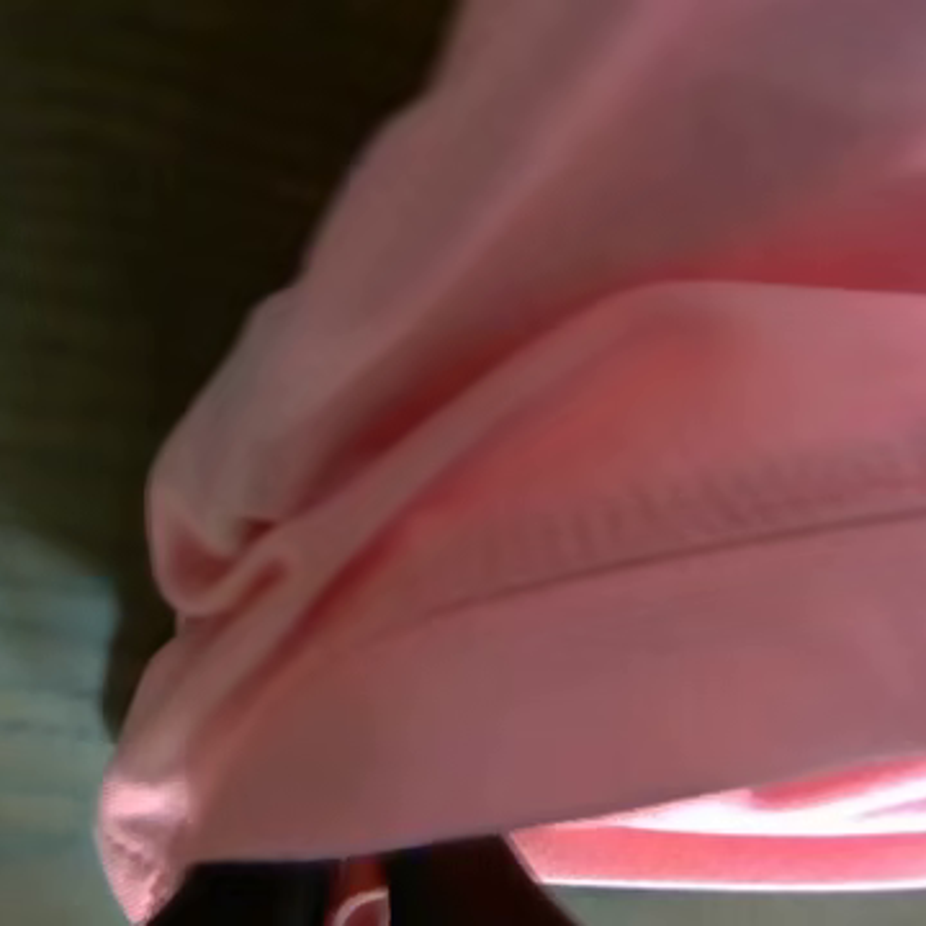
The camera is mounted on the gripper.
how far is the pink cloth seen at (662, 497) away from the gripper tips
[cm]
4.7 cm

